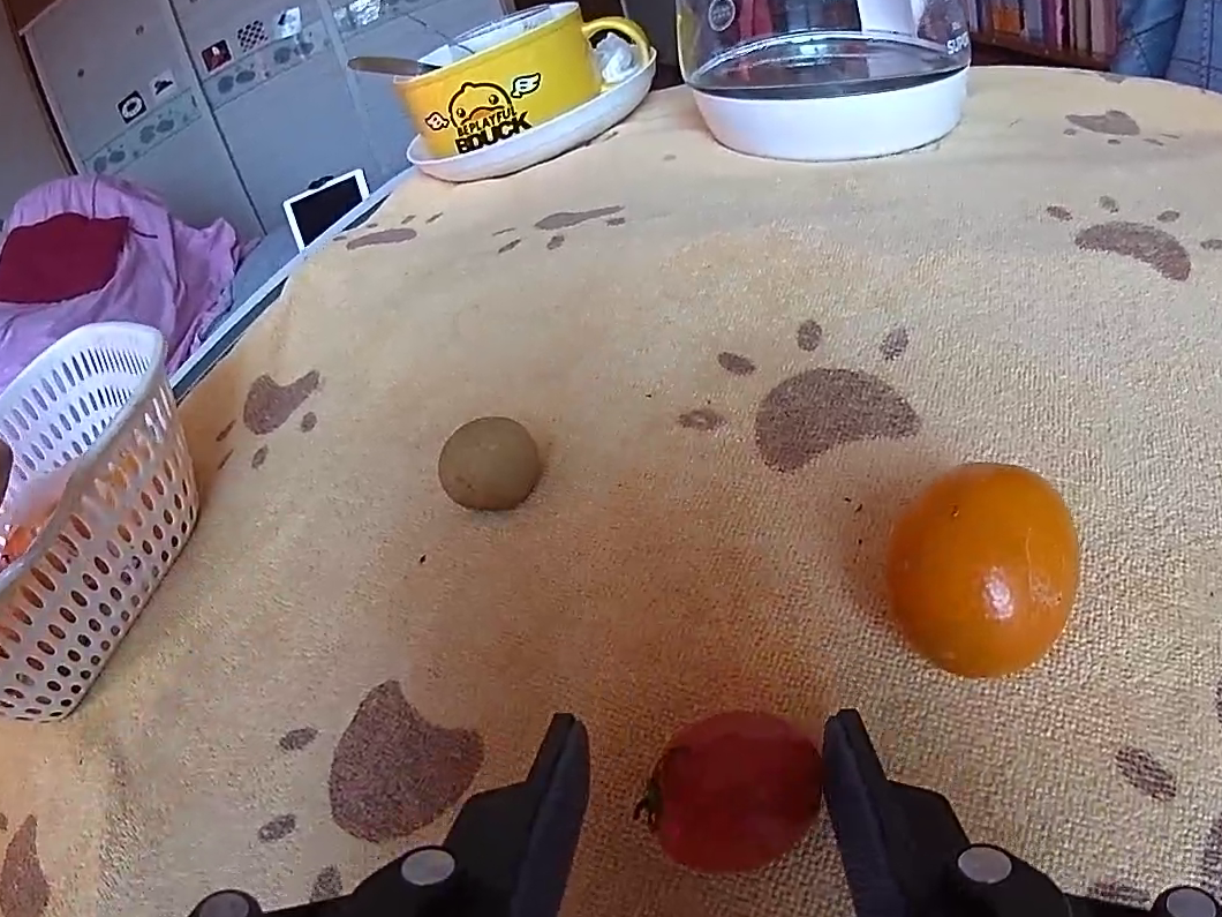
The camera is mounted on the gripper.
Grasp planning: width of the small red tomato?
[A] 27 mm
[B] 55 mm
[A] 27 mm
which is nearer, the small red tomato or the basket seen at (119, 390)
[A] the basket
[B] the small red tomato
[B] the small red tomato
